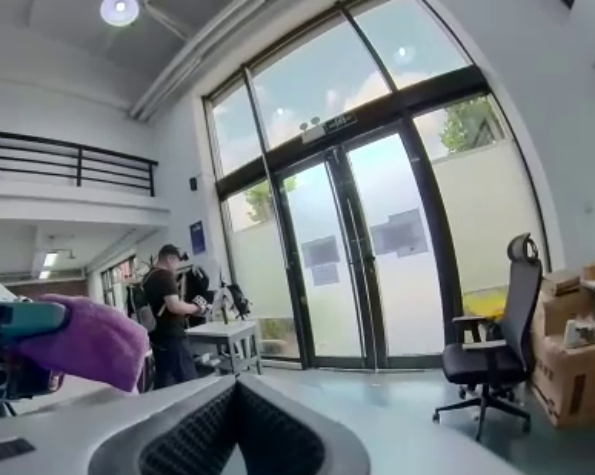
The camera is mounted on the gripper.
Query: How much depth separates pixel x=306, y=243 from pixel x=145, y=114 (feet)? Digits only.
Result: 2.9
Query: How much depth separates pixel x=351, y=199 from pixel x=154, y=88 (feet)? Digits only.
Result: 2.2
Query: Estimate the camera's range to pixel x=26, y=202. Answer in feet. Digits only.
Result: 5.5
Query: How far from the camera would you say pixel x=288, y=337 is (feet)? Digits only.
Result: 9.3
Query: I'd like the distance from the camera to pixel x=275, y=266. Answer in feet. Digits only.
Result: 9.7
